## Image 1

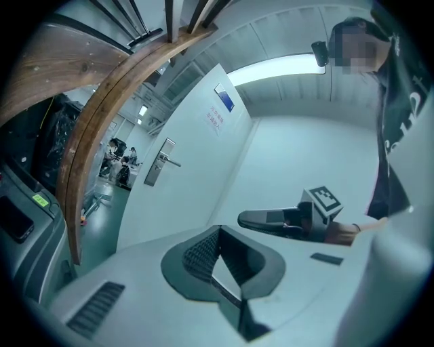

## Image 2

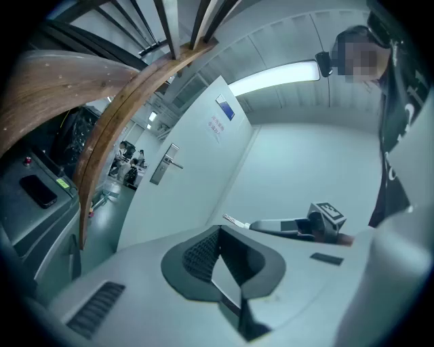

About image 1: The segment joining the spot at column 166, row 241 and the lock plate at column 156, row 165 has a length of 0.68 m.
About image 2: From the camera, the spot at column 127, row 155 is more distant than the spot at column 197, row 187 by 2.48 m.
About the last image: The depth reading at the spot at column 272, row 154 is 1.12 m.
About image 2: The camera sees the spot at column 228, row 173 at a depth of 1.28 m.
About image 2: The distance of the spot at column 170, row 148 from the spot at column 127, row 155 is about 4.46 m.
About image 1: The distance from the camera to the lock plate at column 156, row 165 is 0.63 m.
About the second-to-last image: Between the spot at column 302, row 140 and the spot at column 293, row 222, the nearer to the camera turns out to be the spot at column 293, row 222.
